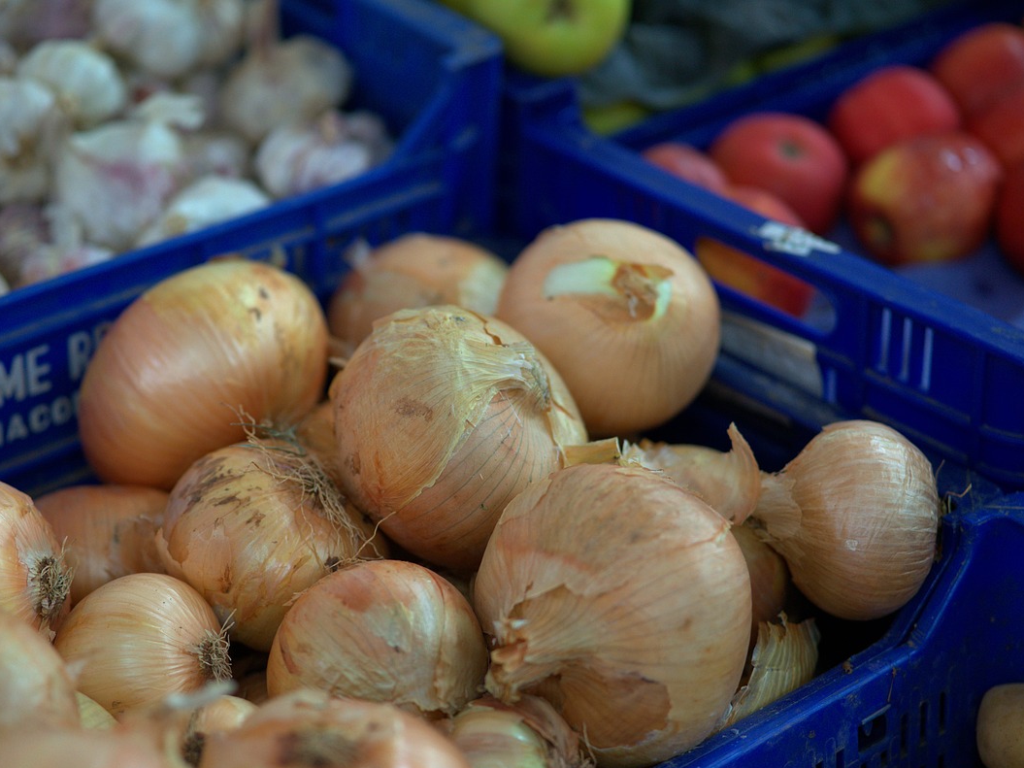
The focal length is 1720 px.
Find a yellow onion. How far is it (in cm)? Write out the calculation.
Location: (617, 609)
Endpoints: (545, 480), (691, 746)
Span in pixels = √((691 − 545)² + (746 − 480)²) = 303 px
Real span ≈ 9.0 cm
Depth = focal length × real span ÷ span in pixels = 1720 × 9.0 ÷ 303 = 51.1 cm
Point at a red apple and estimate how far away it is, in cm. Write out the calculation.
Location: (925, 199)
Endpoints: (853, 230), (1000, 165)
Span in pixels = √((1000 − 853)² + (230 − 165)²) = 161 px
Real span ≈ 7.8 cm
Depth = focal length × real span ÷ span in pixels = 1720 × 7.8 ÷ 161 = 83.3 cm
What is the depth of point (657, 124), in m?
0.891
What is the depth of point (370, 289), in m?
0.700
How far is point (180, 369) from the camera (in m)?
0.614
